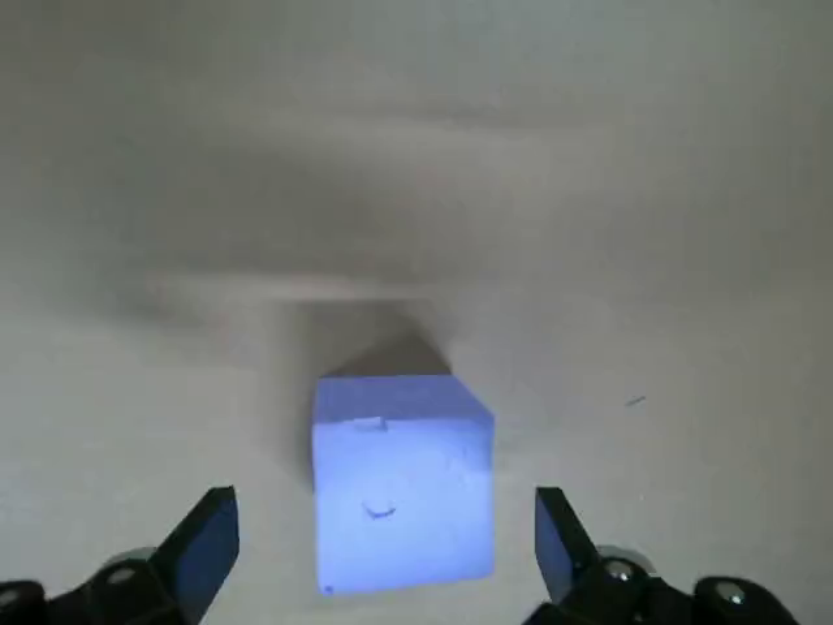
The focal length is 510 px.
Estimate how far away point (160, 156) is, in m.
0.196
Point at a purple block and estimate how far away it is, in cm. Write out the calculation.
Position in the image: (400, 482)
Opposite edges: (313, 486), (490, 482)
Apparent size = √((490 - 313)² + (486 - 482)²) = 177 px
True size ≈ 5.7 cm
Distance from the camera = focal length · true size / apparent size = 510 · 5.7 / 177 = 16.4 cm
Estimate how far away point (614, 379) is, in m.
0.237
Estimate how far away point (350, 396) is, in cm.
18.7
